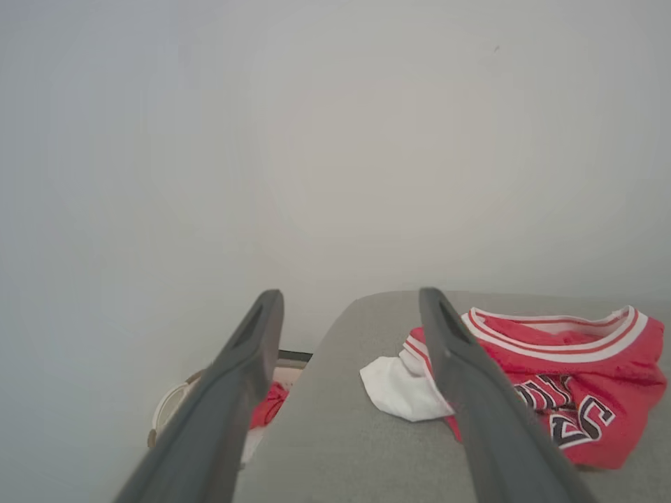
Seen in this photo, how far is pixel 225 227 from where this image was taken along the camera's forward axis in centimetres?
83.3

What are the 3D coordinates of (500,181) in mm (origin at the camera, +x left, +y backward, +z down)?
(-292, -587, -124)

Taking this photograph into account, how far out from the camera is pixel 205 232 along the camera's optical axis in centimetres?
78.9

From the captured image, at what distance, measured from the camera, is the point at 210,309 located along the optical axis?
2.723 ft

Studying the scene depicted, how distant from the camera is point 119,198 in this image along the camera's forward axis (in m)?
0.619

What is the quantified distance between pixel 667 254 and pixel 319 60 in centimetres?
69.8

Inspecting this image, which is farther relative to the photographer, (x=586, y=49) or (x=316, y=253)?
(x=316, y=253)

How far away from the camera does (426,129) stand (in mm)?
595

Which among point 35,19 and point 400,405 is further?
point 35,19

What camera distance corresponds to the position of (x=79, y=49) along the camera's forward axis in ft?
1.750

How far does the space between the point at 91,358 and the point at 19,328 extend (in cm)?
12.7

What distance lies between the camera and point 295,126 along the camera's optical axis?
675 mm

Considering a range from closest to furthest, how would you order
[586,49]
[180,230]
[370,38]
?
[586,49]
[370,38]
[180,230]

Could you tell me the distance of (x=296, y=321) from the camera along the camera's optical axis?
2.888ft

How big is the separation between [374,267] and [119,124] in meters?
0.544

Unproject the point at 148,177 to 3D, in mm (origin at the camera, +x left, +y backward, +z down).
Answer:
(353, -660, -141)

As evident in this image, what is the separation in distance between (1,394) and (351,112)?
707 millimetres

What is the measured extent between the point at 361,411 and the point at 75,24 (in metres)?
0.697

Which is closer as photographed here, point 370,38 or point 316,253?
point 370,38

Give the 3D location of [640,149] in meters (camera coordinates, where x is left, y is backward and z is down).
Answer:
(-0.481, -0.496, -0.162)

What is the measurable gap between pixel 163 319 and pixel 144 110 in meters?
0.410

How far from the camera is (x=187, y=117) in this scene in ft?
2.352

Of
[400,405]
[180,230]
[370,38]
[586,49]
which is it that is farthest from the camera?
[180,230]
